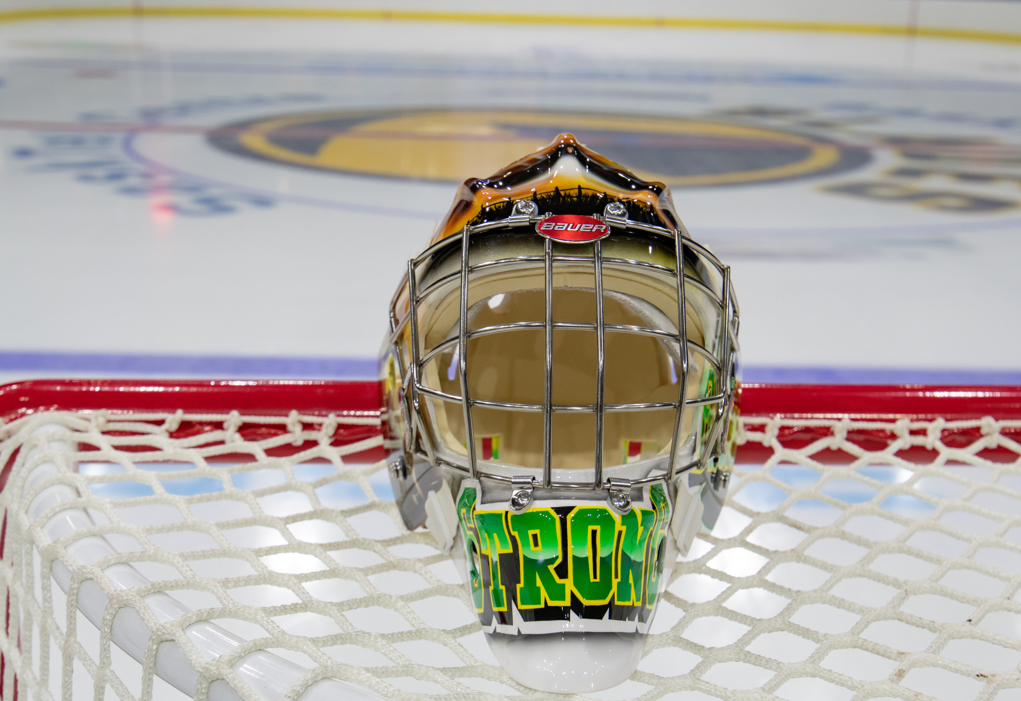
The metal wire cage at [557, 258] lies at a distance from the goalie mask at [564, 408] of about 95 mm.
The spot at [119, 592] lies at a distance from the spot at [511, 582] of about 229 mm.
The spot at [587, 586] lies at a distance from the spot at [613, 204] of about 243 mm.
